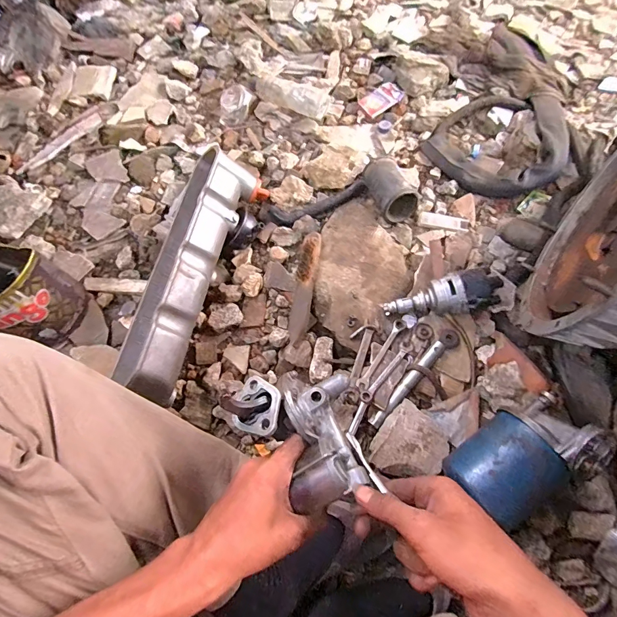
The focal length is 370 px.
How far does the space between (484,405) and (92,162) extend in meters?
0.989

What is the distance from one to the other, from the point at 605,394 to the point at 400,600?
1.297ft

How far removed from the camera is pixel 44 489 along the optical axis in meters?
0.282

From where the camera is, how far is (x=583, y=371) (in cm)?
54.7

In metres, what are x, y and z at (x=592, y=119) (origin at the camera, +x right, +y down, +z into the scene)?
(0.647, -0.430, 0.834)

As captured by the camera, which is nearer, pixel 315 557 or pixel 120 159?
pixel 315 557

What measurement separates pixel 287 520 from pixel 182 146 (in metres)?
0.853

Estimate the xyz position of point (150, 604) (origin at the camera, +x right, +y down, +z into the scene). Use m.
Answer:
(-0.115, 0.215, 0.266)

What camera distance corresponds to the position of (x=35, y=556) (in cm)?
28.1

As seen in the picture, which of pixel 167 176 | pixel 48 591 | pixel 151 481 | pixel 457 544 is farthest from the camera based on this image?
pixel 167 176

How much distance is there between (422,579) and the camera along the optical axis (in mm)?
279

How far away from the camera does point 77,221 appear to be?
0.799 meters

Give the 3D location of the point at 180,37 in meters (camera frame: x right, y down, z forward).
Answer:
(-0.370, -0.786, 1.059)

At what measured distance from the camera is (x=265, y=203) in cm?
79.9

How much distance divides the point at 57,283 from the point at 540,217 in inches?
34.78

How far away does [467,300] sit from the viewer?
61.1 cm

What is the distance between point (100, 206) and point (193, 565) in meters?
0.781

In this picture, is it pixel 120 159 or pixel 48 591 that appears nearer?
pixel 48 591

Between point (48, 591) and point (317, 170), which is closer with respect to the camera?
point (48, 591)

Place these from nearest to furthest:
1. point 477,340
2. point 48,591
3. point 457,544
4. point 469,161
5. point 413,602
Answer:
point 457,544 → point 48,591 → point 413,602 → point 477,340 → point 469,161

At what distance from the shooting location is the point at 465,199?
0.768 m

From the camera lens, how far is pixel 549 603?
217 mm

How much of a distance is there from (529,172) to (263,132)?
2.003 ft
